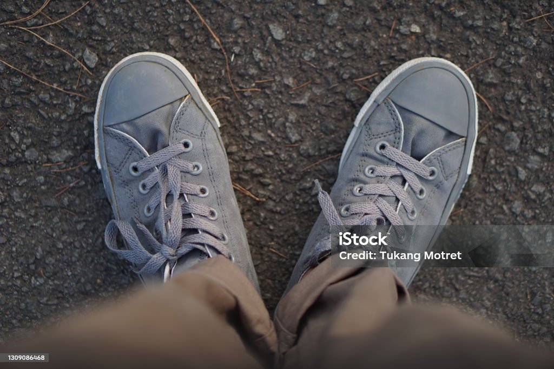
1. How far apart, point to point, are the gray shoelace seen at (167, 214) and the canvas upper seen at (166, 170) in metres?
Roughly 0.037m.
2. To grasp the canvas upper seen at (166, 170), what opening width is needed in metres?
That'd be about 0.100m.
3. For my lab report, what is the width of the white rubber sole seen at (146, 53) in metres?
It's about 0.090m across.
